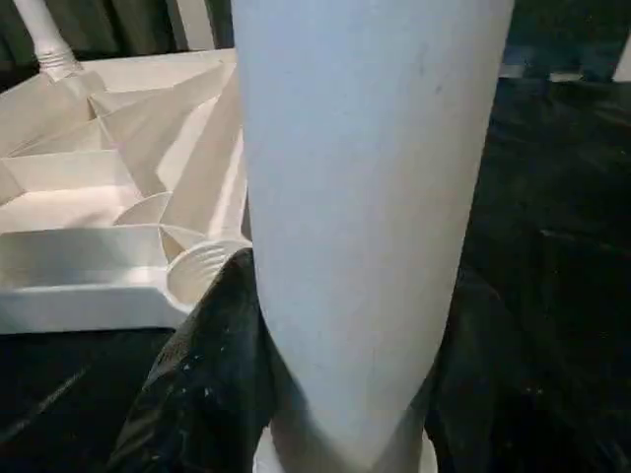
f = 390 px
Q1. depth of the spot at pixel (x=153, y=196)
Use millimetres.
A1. 294

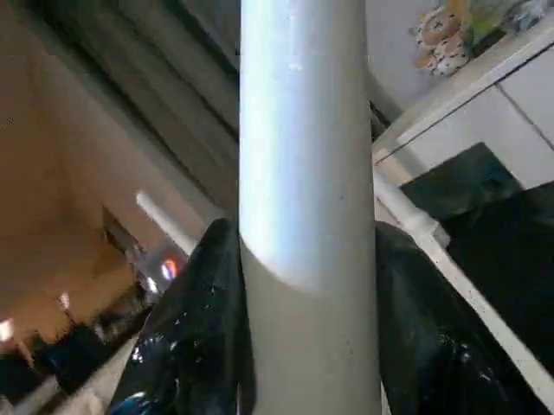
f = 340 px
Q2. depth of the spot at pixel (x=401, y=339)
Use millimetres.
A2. 78

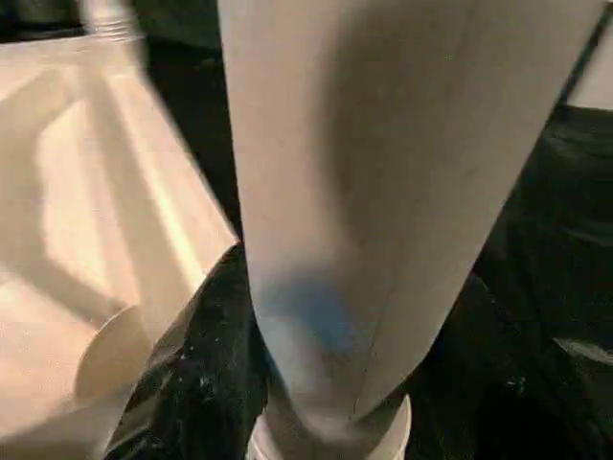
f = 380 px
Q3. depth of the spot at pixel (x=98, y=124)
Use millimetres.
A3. 274

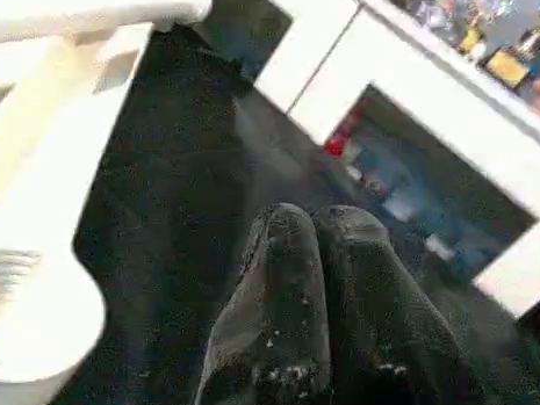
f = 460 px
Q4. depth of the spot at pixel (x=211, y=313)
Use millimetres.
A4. 238

